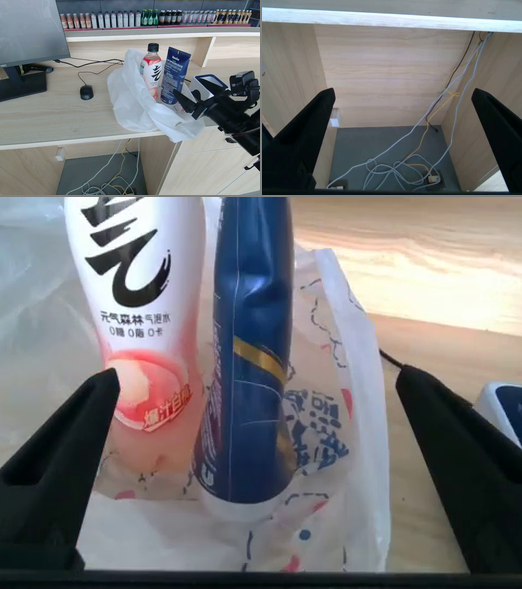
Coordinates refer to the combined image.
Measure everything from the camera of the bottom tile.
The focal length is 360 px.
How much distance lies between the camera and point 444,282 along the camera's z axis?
481 mm

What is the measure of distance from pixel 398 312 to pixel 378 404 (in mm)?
380

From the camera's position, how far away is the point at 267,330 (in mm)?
122

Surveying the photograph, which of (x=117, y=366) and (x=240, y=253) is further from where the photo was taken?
(x=117, y=366)

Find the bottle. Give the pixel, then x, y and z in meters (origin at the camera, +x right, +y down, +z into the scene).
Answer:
(143, 295), at (-0.055, -0.045, 0.164)

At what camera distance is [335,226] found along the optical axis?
1.588 ft

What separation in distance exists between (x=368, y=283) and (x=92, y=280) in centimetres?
42.8

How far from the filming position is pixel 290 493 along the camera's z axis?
0.204m

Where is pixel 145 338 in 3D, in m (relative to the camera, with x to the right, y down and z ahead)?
(-0.058, -0.027, 0.179)

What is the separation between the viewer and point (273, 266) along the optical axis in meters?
0.110

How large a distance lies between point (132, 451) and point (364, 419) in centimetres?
13.0

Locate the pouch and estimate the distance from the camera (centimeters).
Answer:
(252, 361), 12.7 centimeters

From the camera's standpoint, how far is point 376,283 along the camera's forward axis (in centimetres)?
50.7

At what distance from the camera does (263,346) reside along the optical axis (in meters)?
0.125

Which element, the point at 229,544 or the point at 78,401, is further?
the point at 229,544

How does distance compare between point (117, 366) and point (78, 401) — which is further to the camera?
point (117, 366)

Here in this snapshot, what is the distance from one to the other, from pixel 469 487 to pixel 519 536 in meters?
0.017

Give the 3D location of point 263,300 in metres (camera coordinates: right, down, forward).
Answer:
(0.001, -0.029, 0.116)

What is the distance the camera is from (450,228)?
448 millimetres
